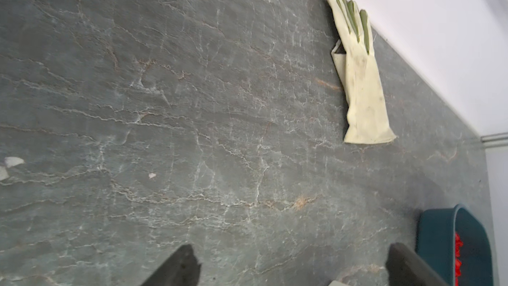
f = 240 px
Query: how far is the dark teal tray at pixel (x=441, y=222) in front of gripper along the direction its pointing
Use a full sentence.
Result: The forward distance from the fingertips along the gripper's axis to the dark teal tray at pixel (x=441, y=222) is 23.1 cm.
Query: How big is the sideways gap from the hand to the dark teal tray at pixel (x=441, y=222), and which way? Use a full sentence.
Result: For the fingers to line up with the dark teal tray at pixel (x=441, y=222), the hand should shift 26.0 cm to the right.
